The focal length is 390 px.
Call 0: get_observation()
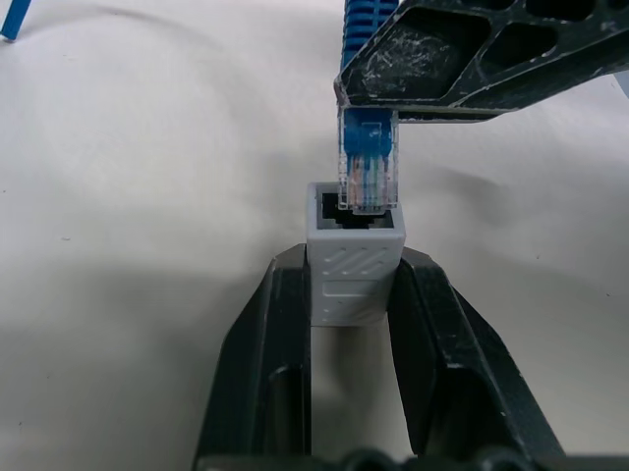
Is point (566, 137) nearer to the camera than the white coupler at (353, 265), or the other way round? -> The white coupler at (353, 265)
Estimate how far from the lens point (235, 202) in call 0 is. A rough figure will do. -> 5 inches
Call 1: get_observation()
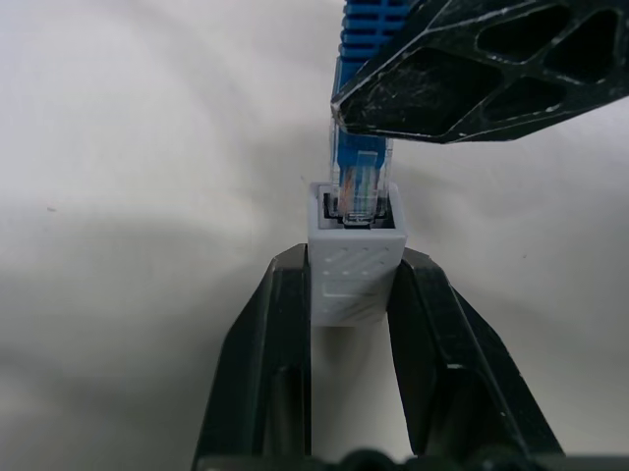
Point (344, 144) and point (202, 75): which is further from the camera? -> Point (202, 75)
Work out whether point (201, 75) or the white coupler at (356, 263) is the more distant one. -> Point (201, 75)
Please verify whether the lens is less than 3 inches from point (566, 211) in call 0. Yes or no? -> No
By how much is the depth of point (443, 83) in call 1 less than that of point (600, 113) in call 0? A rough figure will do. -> 4 inches
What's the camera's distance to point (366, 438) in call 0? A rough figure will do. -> 3 inches
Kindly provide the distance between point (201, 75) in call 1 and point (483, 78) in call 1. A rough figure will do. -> 4 inches
